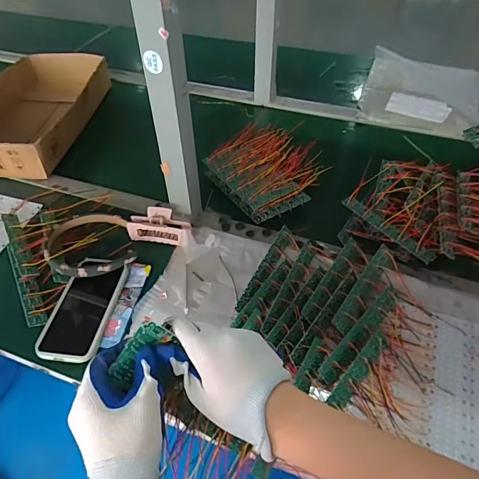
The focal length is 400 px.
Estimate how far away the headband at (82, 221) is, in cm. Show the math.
Edges: (43, 253), (136, 253)
True size across the view ≈ 14.9 cm
Size in the image = 136 - 43 = 93 px
Depth = focal length · true size / size in the image = 400 · 14.9 / 93 = 64.1 cm
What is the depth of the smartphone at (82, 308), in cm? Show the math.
Edges: (124, 265), (83, 363)
True size across the view ≈ 15.3 cm
Size in the image = √((124 - 83)² + (363 - 265)²) = 106 px
Depth = focal length · true size / size in the image = 400 · 15.3 / 106 = 57.7 cm
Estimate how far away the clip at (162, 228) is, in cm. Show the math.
Edges: (127, 222), (190, 230)
True size across the view ≈ 10.5 cm
Size in the image = √((190 - 127)² + (230 - 222)²) = 64 px
Depth = focal length · true size / size in the image = 400 · 10.5 / 64 = 65.6 cm
